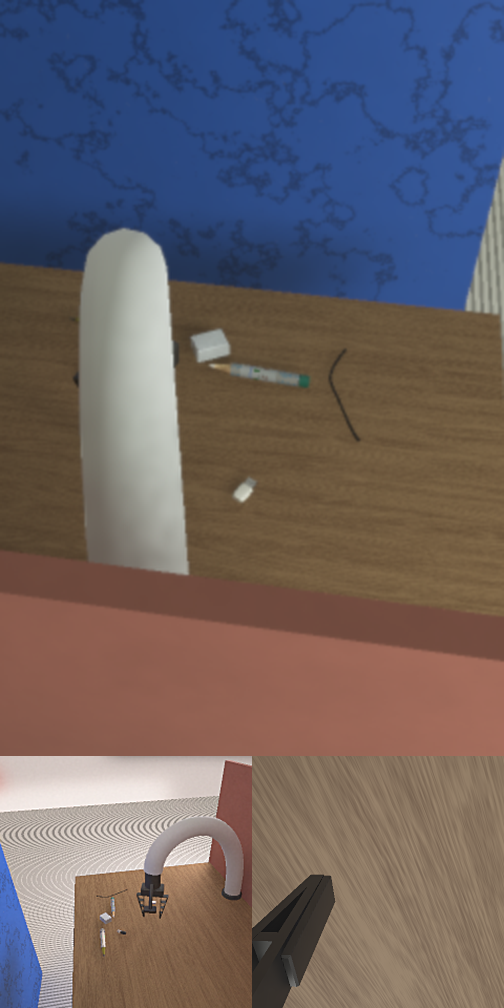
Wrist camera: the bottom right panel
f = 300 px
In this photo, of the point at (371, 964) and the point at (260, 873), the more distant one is the point at (371, 964).
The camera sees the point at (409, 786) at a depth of 10.3 cm.
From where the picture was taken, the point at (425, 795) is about 10.4 cm away.
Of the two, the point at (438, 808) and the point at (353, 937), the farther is the point at (353, 937).
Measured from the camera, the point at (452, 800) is 10.4 cm away.
